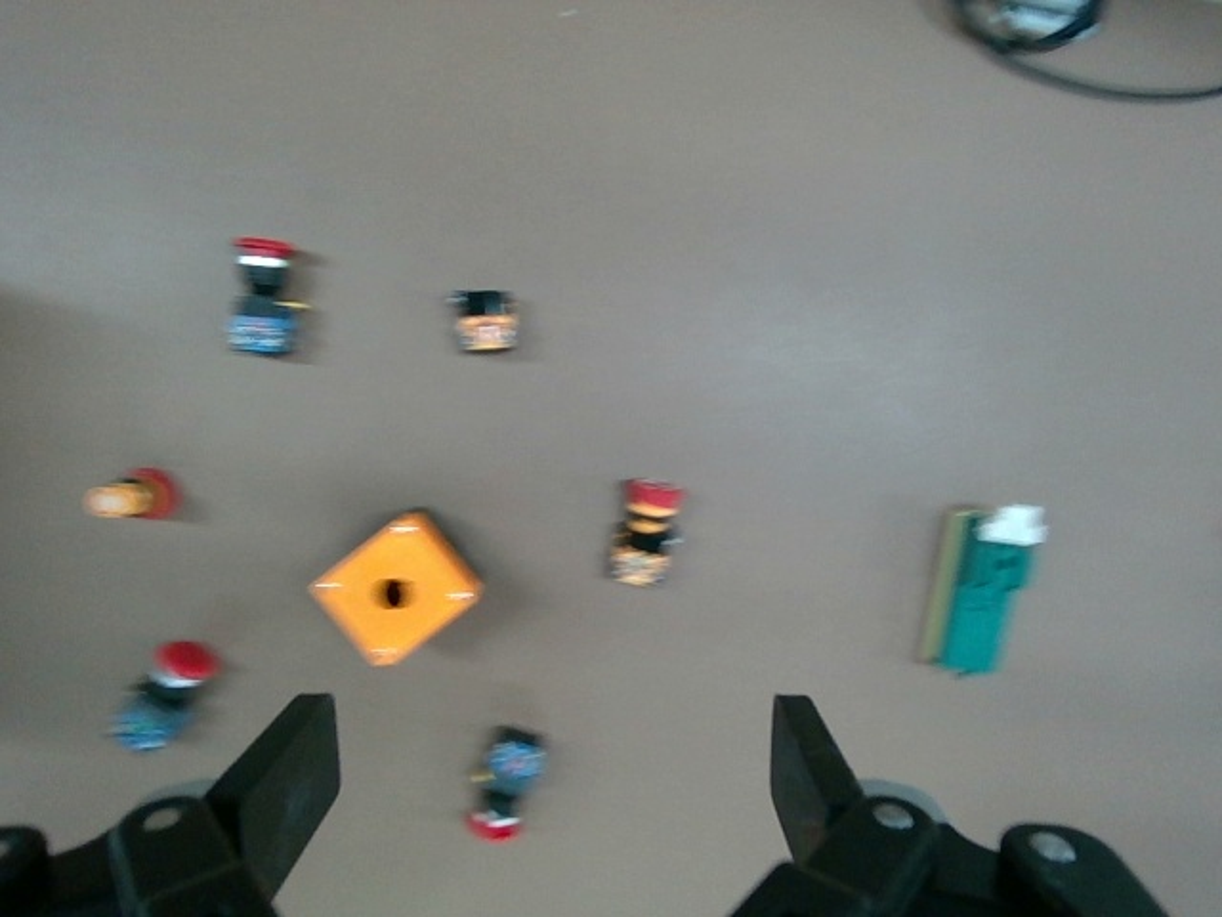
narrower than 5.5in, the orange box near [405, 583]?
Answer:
Yes.
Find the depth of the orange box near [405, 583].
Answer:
50.1cm.
